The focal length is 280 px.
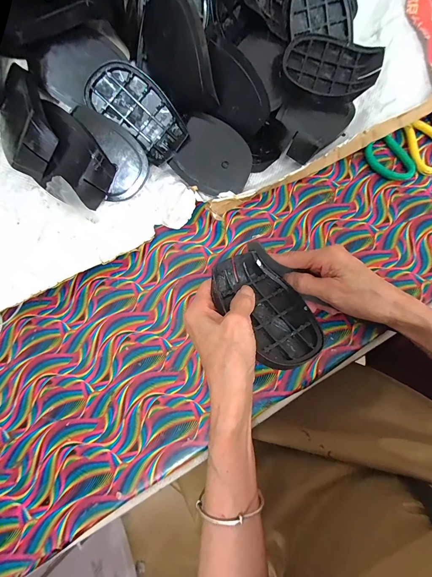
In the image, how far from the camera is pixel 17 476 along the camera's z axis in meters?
0.301

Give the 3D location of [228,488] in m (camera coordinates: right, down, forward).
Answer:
(0.011, 0.165, 0.233)

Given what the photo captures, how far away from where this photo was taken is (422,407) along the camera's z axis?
15.03 inches

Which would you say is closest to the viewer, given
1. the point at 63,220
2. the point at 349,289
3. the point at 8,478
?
the point at 349,289

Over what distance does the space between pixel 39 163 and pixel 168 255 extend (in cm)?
18.5

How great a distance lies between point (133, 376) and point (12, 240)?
0.239 meters

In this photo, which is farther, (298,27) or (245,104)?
(298,27)

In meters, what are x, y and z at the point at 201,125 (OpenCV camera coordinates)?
(-0.019, -0.218, 0.377)

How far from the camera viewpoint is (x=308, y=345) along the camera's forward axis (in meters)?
0.282

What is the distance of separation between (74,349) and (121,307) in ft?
0.245

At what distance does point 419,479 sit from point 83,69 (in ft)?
2.090

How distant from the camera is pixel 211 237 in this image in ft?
1.229

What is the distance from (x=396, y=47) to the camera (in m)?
0.431

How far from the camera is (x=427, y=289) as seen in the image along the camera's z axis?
1.110 ft

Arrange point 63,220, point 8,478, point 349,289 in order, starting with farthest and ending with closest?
point 63,220
point 8,478
point 349,289

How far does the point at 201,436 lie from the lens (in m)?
0.301

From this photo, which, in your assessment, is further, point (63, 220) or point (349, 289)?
point (63, 220)

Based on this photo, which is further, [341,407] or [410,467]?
[341,407]

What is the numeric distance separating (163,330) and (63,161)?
0.778 feet

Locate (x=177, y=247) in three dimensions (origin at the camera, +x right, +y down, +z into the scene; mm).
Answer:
(-51, -54, 374)

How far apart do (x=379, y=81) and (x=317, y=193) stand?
0.204 metres

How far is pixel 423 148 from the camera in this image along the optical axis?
410mm

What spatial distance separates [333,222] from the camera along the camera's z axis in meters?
0.373
